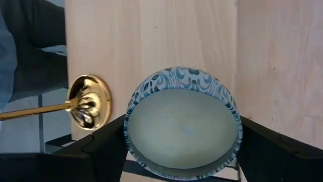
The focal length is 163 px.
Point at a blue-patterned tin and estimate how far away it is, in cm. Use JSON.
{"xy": [182, 124], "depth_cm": 8.4}
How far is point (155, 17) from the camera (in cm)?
15.5
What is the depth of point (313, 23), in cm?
22.3
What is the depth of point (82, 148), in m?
0.061
